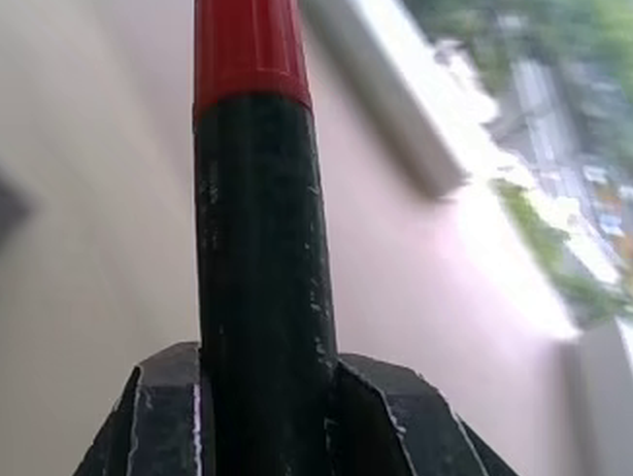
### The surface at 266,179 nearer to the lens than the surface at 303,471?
nope

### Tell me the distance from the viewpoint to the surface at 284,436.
approx. 7.9 cm

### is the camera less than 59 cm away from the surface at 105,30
yep

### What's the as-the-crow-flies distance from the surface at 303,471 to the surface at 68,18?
approx. 23.2 cm

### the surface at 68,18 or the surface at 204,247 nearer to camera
the surface at 204,247

